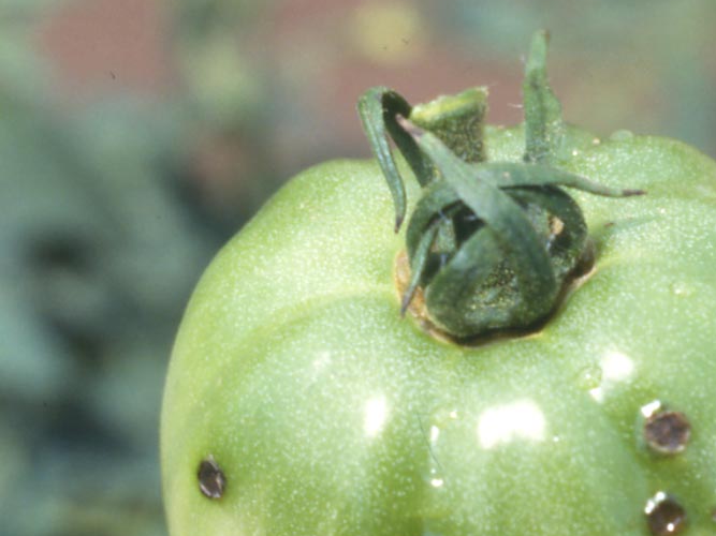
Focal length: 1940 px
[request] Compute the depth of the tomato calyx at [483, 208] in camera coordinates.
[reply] The camera is 6.4 in from the tomato calyx at [483, 208].
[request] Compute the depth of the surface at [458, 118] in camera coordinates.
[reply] The camera is 7.0 in from the surface at [458, 118].
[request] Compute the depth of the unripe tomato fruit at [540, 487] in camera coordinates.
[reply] The camera is 6.5 in from the unripe tomato fruit at [540, 487].
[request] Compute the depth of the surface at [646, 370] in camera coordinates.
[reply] The camera is 6.7 in from the surface at [646, 370].
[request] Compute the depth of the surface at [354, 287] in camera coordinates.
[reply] The camera is 7.0 in from the surface at [354, 287].
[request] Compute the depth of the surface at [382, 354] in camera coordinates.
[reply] The camera is 6.8 in from the surface at [382, 354].
